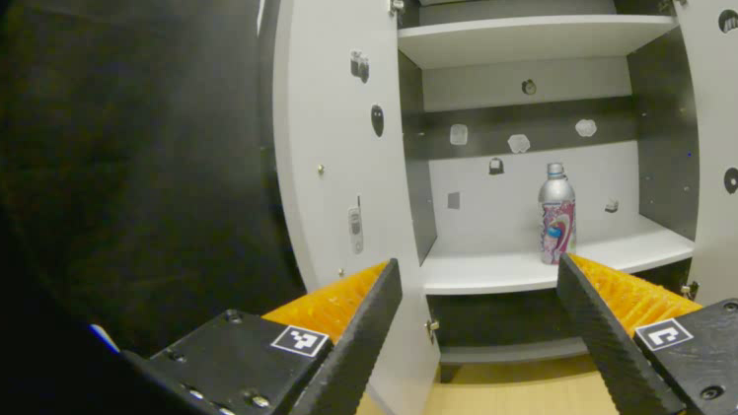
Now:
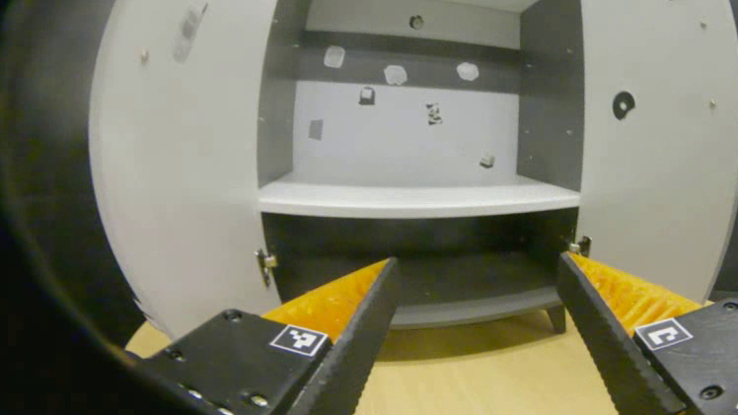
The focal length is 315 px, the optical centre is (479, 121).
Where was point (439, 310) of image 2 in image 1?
[571, 347]
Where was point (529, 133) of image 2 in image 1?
[649, 179]
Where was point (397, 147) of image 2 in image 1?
[530, 207]
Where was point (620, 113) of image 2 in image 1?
[730, 188]
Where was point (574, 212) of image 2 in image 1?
[688, 262]
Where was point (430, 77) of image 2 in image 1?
[551, 139]
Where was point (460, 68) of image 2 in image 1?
[578, 126]
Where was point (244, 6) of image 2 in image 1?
[378, 164]
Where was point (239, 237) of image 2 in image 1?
[415, 326]
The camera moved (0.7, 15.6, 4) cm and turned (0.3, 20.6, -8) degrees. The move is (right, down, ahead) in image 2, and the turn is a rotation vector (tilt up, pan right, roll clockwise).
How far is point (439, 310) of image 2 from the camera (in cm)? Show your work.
Same point in image 1: (571, 347)
Lens distortion: too large to triangulate
Depth by eye ≈ 39.0 cm
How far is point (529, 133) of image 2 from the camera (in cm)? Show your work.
Same point in image 1: (649, 179)
Lens distortion: too large to triangulate
Depth by eye ≈ 65.3 cm
